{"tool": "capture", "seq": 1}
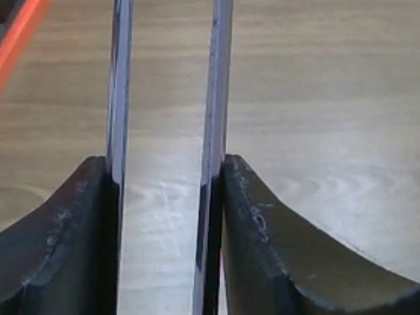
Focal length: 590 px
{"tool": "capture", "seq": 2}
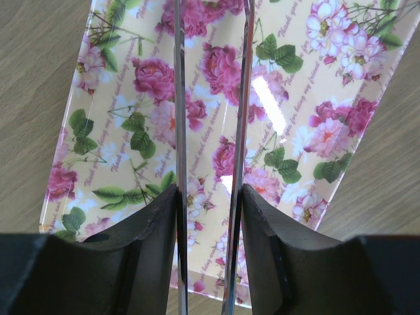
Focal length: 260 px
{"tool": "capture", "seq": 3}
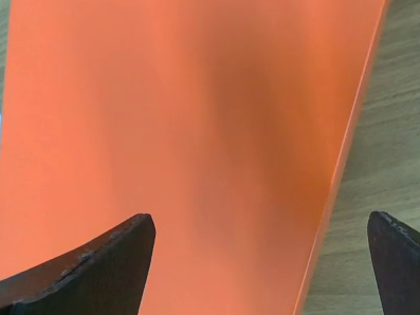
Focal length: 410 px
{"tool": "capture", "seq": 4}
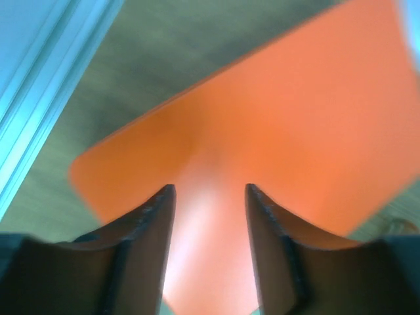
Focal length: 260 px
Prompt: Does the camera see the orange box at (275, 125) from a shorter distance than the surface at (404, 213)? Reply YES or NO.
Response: YES

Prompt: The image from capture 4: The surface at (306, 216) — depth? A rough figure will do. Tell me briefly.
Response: The camera is 23 cm from the surface at (306, 216).

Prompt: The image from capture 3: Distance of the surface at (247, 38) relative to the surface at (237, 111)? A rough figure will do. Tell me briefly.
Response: They're about 3 cm apart.

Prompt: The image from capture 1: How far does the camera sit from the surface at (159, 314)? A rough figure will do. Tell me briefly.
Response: Somewhere near 40 cm.

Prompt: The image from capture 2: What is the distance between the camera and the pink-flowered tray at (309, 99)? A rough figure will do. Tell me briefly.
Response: Looks like 20 cm.

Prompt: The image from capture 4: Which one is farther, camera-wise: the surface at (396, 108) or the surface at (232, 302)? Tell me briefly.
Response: The surface at (396, 108), by depth.

